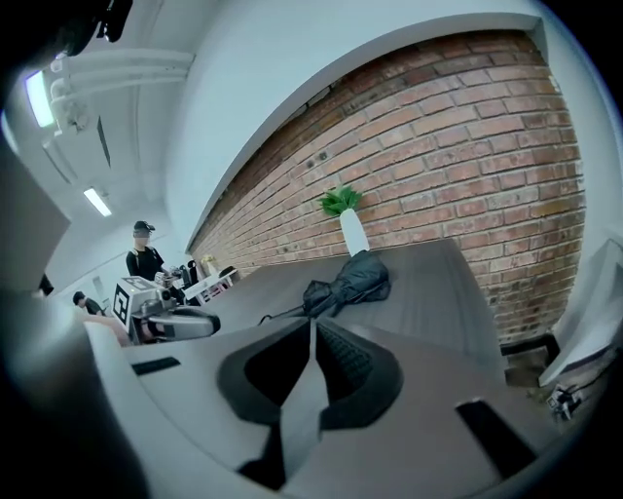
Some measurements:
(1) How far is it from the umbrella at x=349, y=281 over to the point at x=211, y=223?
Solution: Looks like 1.764 metres.
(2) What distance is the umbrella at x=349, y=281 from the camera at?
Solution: Somewhere near 0.340 metres.
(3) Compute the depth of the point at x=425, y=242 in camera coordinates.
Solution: 0.462 metres.
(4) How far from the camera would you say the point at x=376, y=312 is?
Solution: About 0.293 metres.
